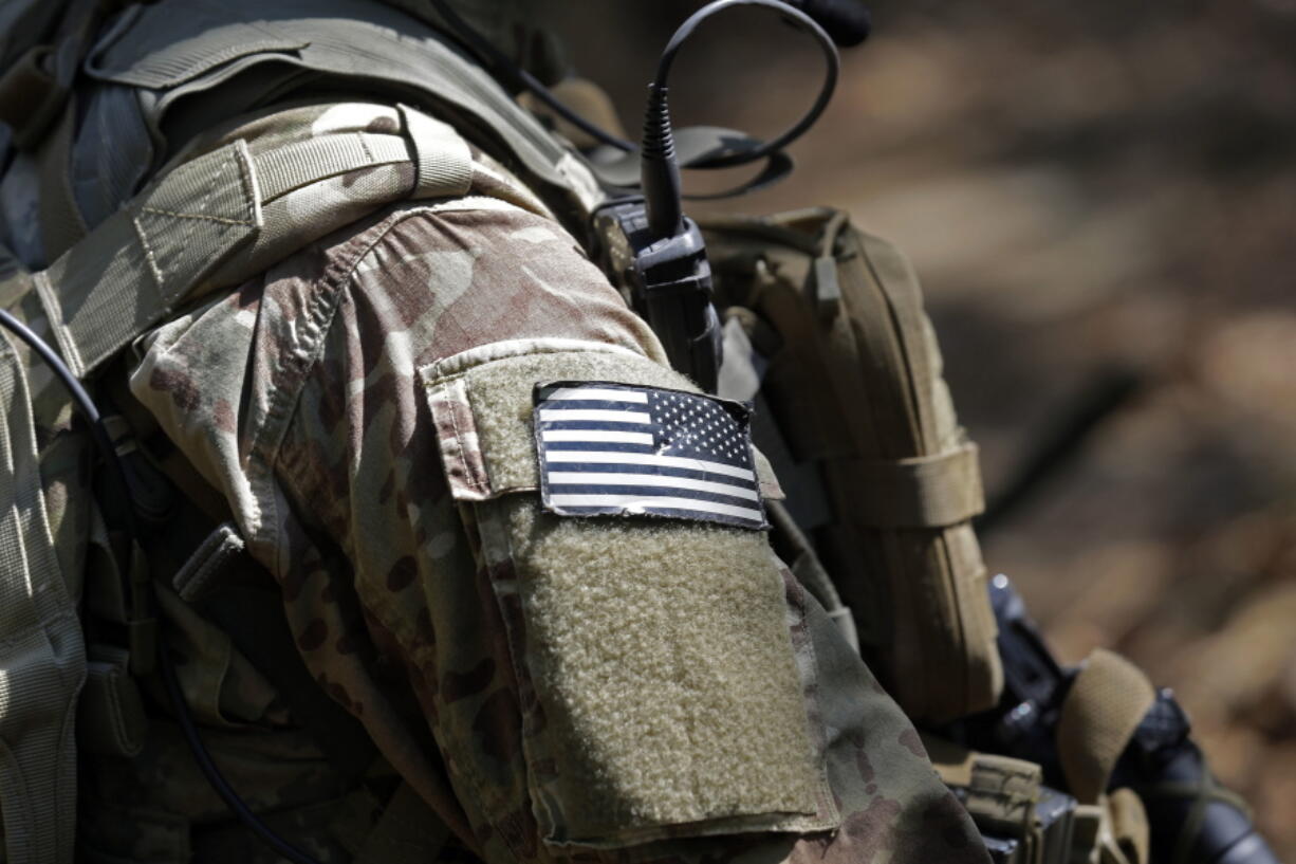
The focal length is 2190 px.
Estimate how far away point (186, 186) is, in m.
0.817
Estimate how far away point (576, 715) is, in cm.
71.8
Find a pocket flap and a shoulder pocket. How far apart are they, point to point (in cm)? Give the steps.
Pocket flap: at (504, 406), depth ≈ 74.5 cm
Shoulder pocket: at (630, 632), depth ≈ 72.6 cm
Difference across the image ≈ 8.6 cm
Depth difference = 74.5 − 72.6 = 1.9 cm
Total distance = √(difference across the image² + depth difference²) = √(8.6² + 1.9²) = 8.8 cm
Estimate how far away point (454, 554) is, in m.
0.746
